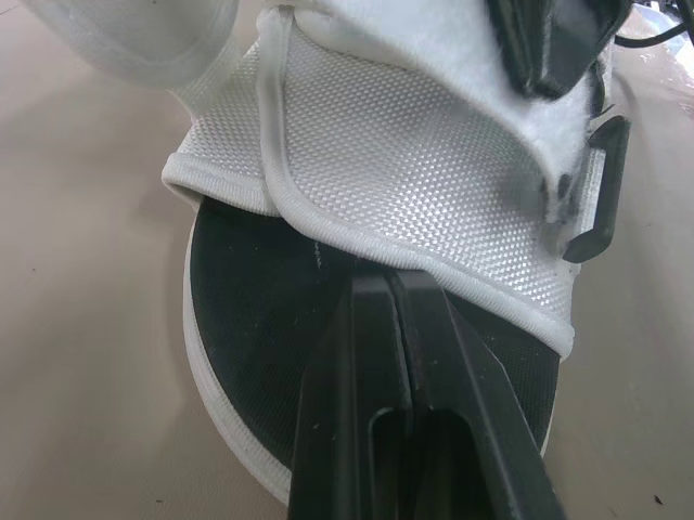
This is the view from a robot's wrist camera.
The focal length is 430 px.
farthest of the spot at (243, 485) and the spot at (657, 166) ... spot at (657, 166)
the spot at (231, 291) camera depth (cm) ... 10
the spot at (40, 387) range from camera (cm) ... 10
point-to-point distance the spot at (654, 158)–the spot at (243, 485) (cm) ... 24
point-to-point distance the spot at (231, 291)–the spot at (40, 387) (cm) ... 5
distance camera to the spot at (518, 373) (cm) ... 10
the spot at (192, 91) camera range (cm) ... 11
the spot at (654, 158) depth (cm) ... 21
